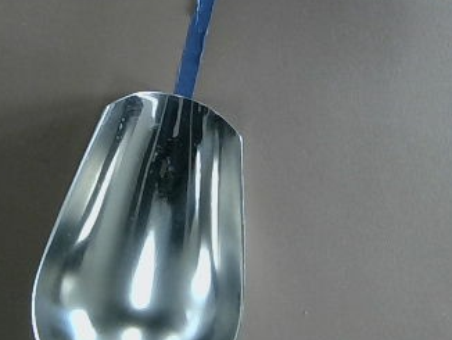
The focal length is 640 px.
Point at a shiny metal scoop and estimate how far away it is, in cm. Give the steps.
Pixel: (137, 294)
Opposite edges: (56, 224), (241, 286)
Size in the image = √((241 - 56)² + (286 - 224)²) = 195 px
Physical size ≈ 9.6 cm
Distance = focal length × physical size / size in the image = 640 × 9.6 / 195 = 31.5 cm
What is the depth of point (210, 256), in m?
0.317
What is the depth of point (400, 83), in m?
0.341
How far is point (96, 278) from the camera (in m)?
0.314
